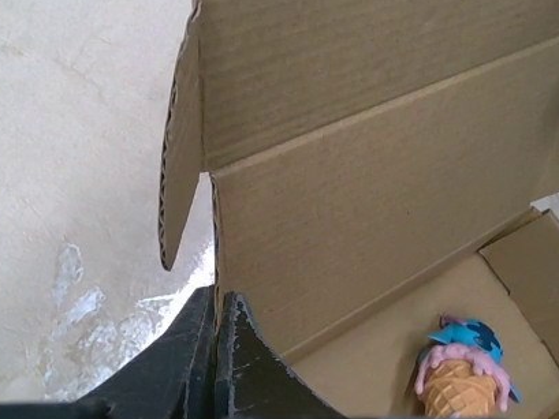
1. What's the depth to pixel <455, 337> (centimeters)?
25.5cm.
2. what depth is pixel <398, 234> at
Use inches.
8.0in.
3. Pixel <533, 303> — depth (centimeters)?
28.9cm.
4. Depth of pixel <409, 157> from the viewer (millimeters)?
179mm.
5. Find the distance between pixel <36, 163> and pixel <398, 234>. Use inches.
7.8in.
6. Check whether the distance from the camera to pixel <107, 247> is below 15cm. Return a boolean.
False
